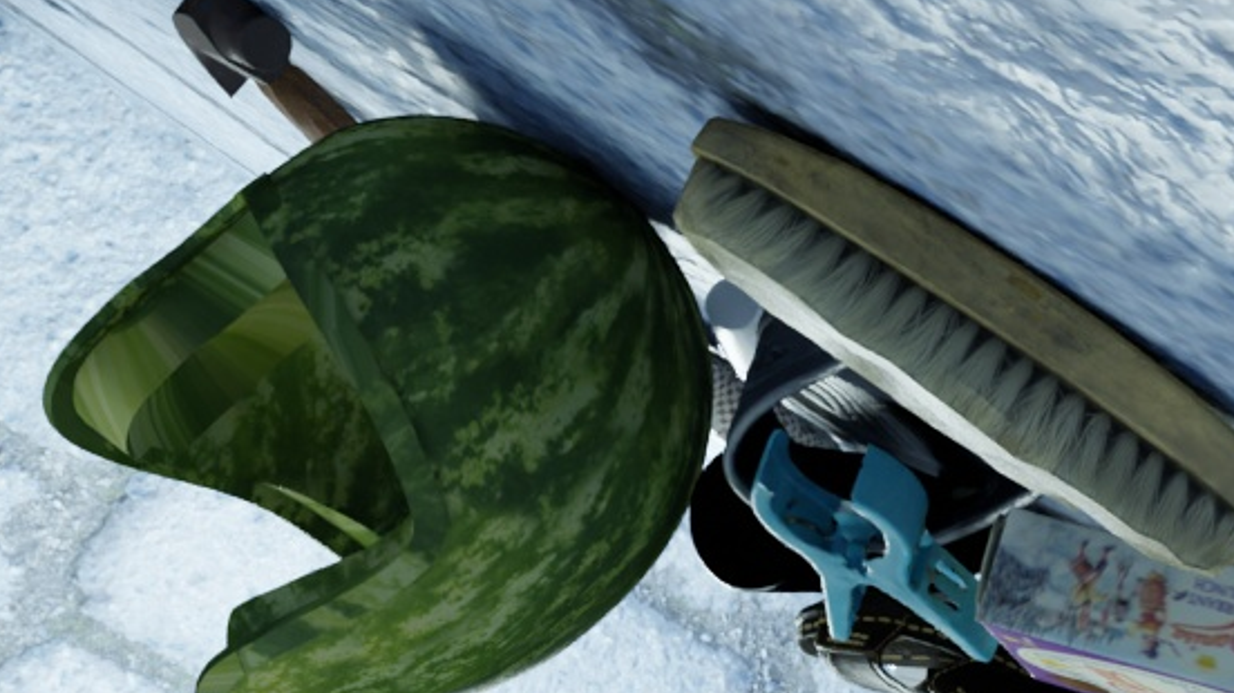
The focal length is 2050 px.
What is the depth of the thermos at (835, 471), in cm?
91.0
